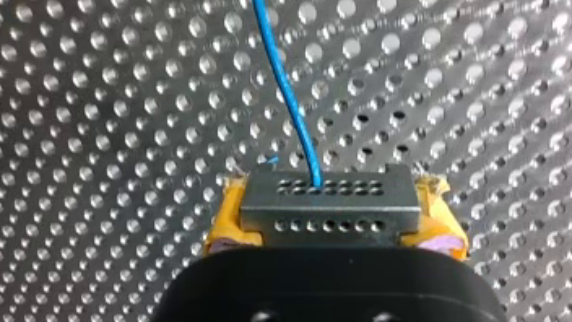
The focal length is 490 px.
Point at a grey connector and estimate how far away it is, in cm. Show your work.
Position in the image: (327, 199)
Opposite edges: (242, 204), (418, 206)
Span in the image = √((418 − 242)² + (206 − 204)²) = 176 px
Physical span ≈ 4.2 cm
Distance from the camera = focal length × physical span / span in the image = 490 × 4.2 / 176 = 11.7 cm
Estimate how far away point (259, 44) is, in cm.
25.7
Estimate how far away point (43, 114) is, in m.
0.298
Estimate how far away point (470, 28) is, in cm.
23.6
